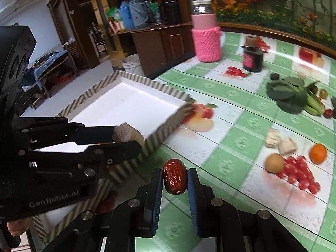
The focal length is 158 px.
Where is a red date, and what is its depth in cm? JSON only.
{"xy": [174, 179], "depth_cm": 11.4}
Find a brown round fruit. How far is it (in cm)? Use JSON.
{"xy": [274, 162], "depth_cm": 16.5}
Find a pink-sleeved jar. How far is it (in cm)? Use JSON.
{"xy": [206, 38], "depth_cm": 36.4}
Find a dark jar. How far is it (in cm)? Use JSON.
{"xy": [253, 56], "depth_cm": 32.5}
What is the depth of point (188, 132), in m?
0.25
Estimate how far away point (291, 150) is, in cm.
17.0
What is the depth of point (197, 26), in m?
0.36
